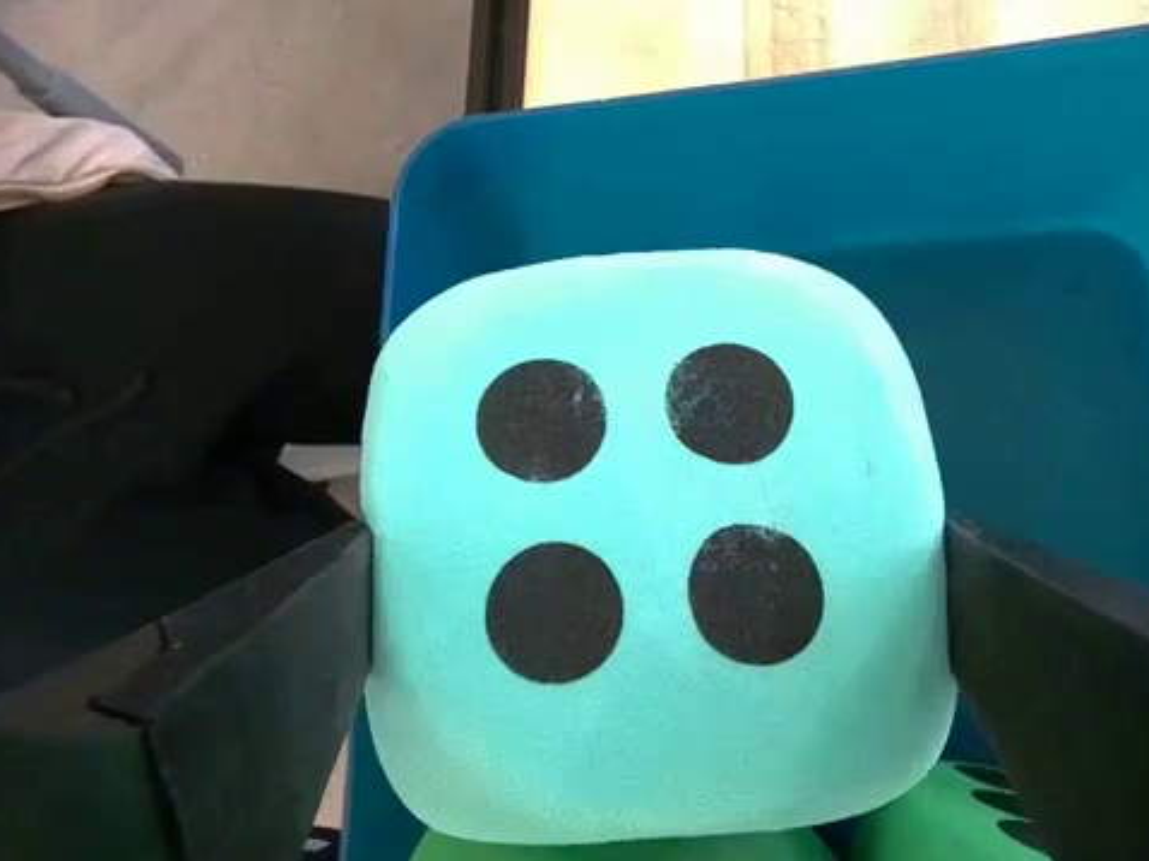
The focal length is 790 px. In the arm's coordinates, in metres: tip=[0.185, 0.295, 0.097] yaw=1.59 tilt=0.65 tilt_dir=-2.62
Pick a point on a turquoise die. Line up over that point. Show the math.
Turquoise die: at (657, 566)
Going straight down, the gripper lands at: (671, 561)
Error right in the picture ≈ 0.001 m
Error up in the picture ≈ -0.001 m
Picture right, in the arm's axes = (cos(yaw), sin(yaw)) = (cos(1.59), sin(1.59)) = (-0.019, 1.000)
Picture up, in the arm's axes = (-sin(yaw), cos(yaw)) = (-1.000, -0.019)
Move = error right × picture right + error up × picture up = 0.001 × (-0.019, 1.000) + (-0.001) × (-1.000, -0.019) = (0.001, 0.001) m
Target = tip + move = (0.185, 0.295) + (0.001, 0.001) = (0.186, 0.296) m
Length of the move = √(0.001² + 0.001²) = 0.001 m
Lined up before the move (within 0.02 m)? 0.001 < 0.02, so yes
